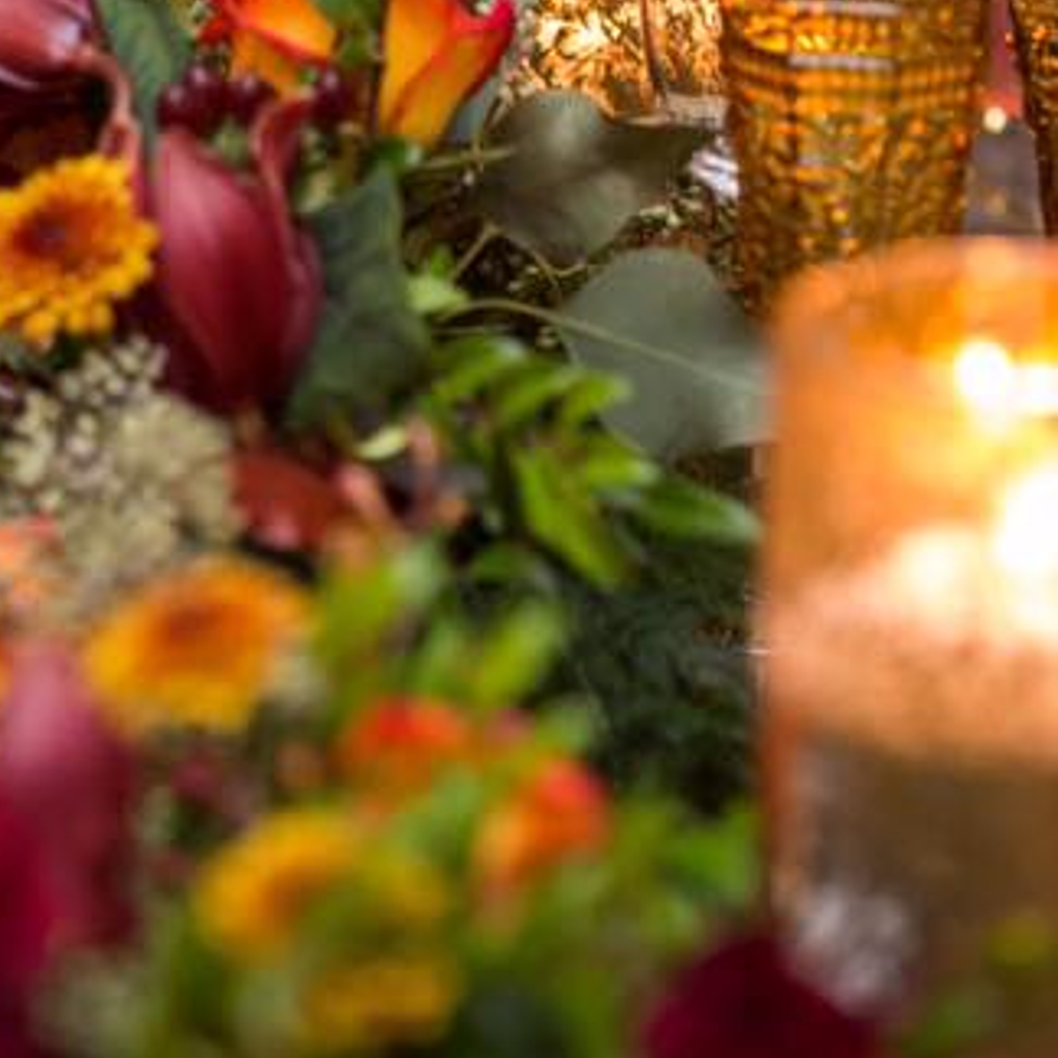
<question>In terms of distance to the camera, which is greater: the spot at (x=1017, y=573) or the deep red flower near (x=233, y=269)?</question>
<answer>The deep red flower near (x=233, y=269) is deeper.</answer>
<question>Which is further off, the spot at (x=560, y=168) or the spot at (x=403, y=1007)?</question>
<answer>Looks like the spot at (x=560, y=168).</answer>
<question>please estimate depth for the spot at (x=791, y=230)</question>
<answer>It's roughly 156 centimetres from the lens.</answer>
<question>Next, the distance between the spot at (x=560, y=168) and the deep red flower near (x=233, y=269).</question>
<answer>Best guess: 14 centimetres.</answer>
